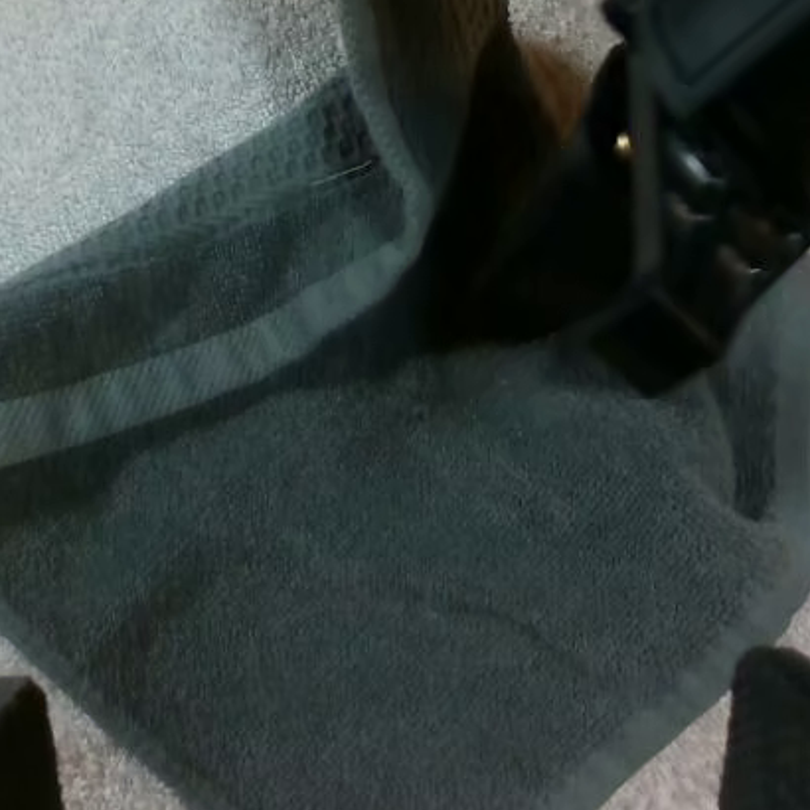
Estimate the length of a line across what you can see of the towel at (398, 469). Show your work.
Physical span ≈ 21.9 cm
Endpoints: (120, 220), (685, 726)
Apparent span = √((685 − 120)² + (726 − 220)²) = 758 px
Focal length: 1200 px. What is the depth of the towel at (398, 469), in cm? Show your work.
Depth = focal length × physical span ÷ apparent span = 1200 × 21.9 ÷ 758 = 34.7 cm
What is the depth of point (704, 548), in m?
0.35
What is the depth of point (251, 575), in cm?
33.9
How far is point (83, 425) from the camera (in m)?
0.34
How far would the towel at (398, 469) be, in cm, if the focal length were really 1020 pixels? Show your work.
Depth = focal length × physical span ÷ apparent span = 1020 × 21.9 ÷ 758 = 29.5 cm
